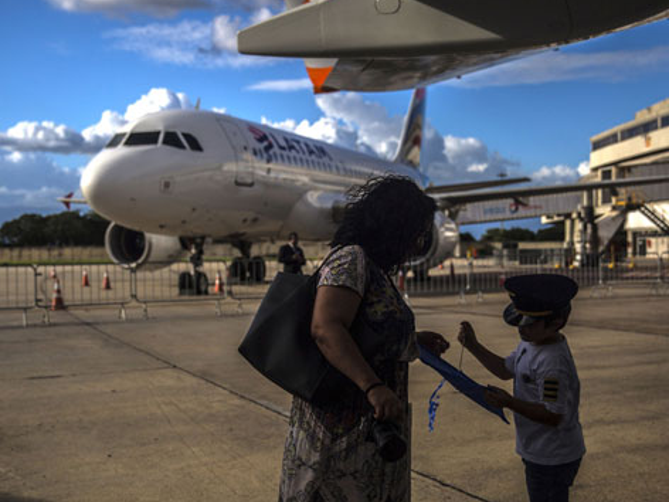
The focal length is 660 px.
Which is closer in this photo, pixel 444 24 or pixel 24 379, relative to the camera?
pixel 444 24

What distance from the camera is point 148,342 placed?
773 centimetres

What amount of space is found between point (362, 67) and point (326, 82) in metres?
0.36

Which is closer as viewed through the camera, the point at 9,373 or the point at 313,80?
the point at 313,80

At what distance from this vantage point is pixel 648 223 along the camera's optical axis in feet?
144

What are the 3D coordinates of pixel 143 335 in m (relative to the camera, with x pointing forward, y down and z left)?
(8.37, 1.06, 2.40)

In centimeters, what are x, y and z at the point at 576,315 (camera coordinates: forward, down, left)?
(1001, 99, -373)

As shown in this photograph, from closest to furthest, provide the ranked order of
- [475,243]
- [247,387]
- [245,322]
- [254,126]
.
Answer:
[247,387] → [245,322] → [254,126] → [475,243]

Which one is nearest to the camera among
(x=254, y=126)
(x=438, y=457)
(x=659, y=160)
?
(x=438, y=457)

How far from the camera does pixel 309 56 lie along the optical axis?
11.6 feet

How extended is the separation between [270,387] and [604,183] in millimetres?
13433

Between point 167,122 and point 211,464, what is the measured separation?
31.6 feet

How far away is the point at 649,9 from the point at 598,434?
241 centimetres

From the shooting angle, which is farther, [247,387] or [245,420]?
[247,387]

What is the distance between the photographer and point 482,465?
3292 millimetres

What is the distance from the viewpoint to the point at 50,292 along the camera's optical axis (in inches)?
695

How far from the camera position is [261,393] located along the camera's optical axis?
4939 millimetres

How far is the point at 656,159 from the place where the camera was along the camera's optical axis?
46.7 metres

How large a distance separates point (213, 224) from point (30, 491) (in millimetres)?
10098

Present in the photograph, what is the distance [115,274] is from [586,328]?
2484 centimetres

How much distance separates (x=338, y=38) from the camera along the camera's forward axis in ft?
11.4

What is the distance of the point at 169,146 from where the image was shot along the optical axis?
11.7 meters

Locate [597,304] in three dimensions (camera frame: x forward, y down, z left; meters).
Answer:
(11.91, 0.98, -4.83)
